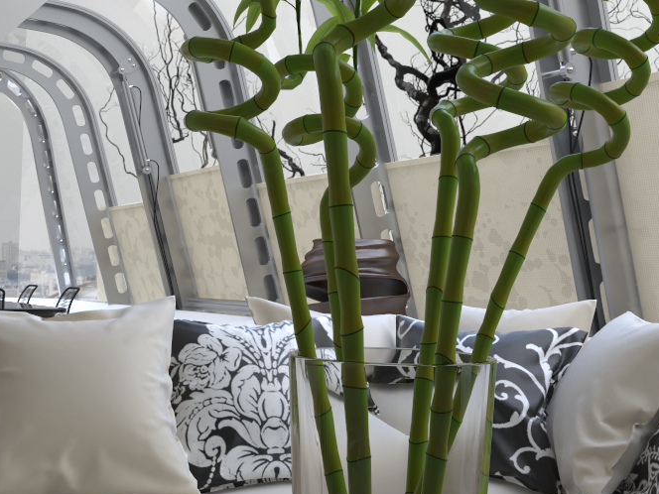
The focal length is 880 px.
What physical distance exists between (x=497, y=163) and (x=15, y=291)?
7.78m

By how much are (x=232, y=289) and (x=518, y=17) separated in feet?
21.9

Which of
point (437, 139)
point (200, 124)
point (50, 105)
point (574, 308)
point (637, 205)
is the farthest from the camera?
point (50, 105)

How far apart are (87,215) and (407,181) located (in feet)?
15.9

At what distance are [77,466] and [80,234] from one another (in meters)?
8.56

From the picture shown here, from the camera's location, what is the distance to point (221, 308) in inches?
289

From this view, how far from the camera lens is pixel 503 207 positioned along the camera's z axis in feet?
15.1

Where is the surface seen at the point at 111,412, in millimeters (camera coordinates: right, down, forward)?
(-509, 386, 2041)

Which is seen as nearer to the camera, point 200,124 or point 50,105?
point 200,124

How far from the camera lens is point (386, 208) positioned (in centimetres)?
536

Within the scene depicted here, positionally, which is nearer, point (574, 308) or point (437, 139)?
point (574, 308)

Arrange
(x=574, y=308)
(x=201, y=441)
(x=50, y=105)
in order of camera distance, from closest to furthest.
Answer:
(x=201, y=441), (x=574, y=308), (x=50, y=105)

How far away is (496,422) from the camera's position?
240 cm

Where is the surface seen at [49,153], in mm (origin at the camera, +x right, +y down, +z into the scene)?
(-3321, -1111, 10354)

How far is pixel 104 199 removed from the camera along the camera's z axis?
912cm

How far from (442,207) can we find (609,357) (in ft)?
5.03

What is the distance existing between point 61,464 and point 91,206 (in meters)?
7.34

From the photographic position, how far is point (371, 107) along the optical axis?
5.28 metres

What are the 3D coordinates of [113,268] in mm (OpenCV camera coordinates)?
(-2255, 223, 9137)

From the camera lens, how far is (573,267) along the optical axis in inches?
157

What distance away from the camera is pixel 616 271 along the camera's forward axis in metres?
4.01

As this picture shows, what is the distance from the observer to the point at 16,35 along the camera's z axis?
26.8 feet

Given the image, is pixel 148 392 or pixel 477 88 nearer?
pixel 477 88
